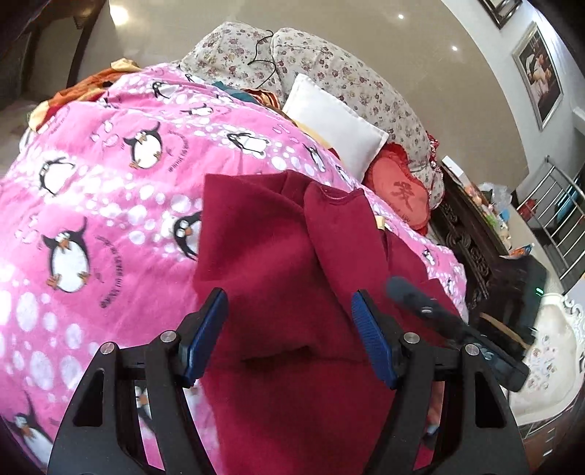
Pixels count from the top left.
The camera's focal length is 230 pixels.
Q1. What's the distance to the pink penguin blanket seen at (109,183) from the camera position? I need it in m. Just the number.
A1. 0.151

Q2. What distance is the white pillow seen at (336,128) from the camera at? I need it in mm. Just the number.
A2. 666

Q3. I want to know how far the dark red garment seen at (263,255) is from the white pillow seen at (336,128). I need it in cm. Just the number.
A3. 64.9

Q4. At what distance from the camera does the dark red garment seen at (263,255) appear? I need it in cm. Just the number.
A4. 16.6

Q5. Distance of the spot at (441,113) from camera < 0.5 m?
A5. No

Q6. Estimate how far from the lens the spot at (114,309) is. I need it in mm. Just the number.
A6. 106

